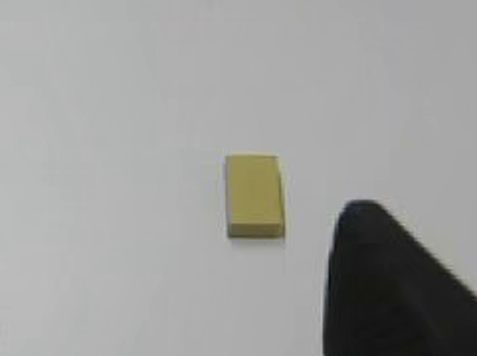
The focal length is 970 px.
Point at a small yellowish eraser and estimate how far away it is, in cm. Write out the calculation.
Location: (254, 184)
Edge pixels: (255, 155), (255, 238)
Apparent size = 238 - 155 = 83 px
True size ≈ 3.3 cm
Distance = focal length · true size / apparent size = 970 · 3.3 / 83 = 38.6 cm
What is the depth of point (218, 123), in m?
0.41
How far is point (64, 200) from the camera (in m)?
0.38
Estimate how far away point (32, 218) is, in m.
0.38
